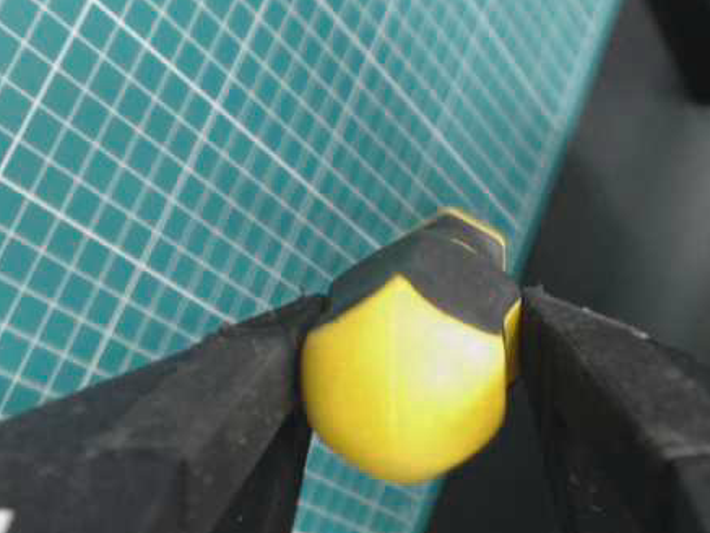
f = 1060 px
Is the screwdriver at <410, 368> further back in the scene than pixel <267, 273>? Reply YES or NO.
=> NO
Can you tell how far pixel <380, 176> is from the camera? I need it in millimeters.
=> 348 mm
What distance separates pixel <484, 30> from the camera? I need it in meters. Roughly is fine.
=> 0.38 m
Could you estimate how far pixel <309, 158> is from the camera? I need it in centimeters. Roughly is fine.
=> 32 cm
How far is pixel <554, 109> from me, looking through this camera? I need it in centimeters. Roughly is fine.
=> 43 cm
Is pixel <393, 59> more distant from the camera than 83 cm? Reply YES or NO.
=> NO
